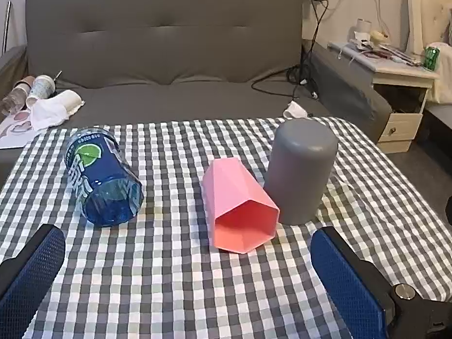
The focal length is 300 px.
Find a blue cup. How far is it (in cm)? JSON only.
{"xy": [103, 182], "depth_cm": 27.8}
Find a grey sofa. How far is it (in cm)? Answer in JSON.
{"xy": [160, 53], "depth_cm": 114.5}
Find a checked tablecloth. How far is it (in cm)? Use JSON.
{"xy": [174, 287], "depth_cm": 24.8}
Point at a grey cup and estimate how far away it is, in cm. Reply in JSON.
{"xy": [301, 177], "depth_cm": 28.0}
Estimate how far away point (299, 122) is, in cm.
29.7
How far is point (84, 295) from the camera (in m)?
0.234
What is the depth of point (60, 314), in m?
0.214
